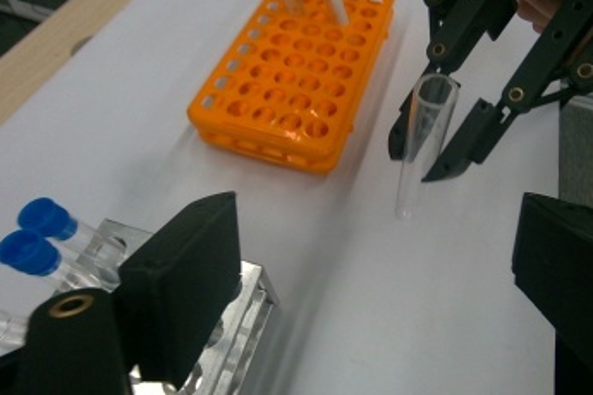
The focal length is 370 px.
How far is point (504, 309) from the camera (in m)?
0.274
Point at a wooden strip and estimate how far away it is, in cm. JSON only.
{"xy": [23, 69], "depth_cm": 40.7}
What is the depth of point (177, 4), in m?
0.437
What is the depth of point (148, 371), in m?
0.065
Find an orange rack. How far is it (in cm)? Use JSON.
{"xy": [274, 107], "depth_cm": 30.0}
